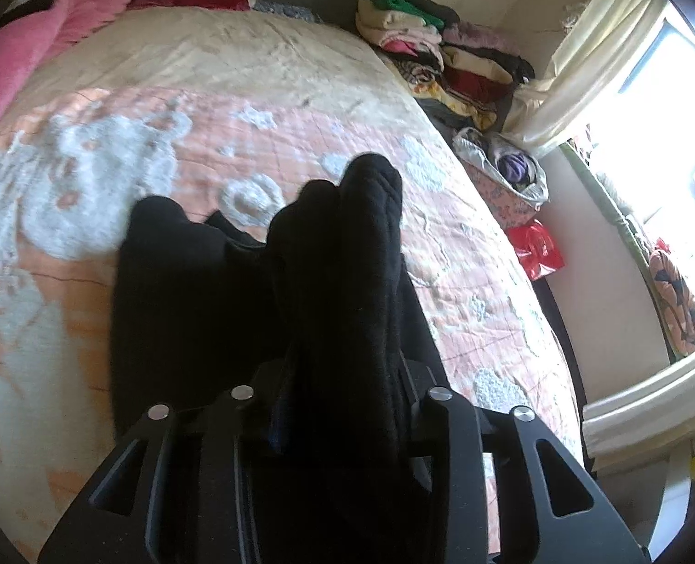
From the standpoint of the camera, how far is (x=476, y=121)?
1.279 m

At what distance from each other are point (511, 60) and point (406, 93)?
1.179 metres

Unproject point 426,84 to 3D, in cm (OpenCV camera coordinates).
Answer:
(39.0, -94.7, 108.3)

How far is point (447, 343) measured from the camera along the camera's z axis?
0.257m

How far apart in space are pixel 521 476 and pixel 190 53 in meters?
0.722

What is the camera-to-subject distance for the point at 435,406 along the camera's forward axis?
2.76 inches

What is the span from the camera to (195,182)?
0.739 feet

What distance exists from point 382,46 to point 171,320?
4.667 feet

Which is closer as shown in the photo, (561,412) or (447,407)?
(447,407)

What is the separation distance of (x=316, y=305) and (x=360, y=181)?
49mm

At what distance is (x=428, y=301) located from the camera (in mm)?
272

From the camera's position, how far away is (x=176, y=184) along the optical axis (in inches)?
8.44

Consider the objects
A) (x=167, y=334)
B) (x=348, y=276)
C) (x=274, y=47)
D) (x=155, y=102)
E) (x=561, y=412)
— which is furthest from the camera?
(x=274, y=47)

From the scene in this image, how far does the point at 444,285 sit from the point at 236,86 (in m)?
0.441

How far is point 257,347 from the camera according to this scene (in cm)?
15.4

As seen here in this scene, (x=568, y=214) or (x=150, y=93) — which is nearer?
(x=150, y=93)

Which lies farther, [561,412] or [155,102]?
[561,412]

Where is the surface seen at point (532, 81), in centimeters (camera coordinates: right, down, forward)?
(111.0, -117.3, 108.5)

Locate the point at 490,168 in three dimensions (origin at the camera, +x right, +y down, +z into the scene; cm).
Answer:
(64.8, -50.4, 109.0)

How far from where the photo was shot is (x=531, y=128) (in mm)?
1084

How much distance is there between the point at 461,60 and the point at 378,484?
63.59 inches

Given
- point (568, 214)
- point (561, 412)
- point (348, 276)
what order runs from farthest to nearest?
1. point (568, 214)
2. point (561, 412)
3. point (348, 276)

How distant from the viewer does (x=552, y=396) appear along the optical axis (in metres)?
0.289
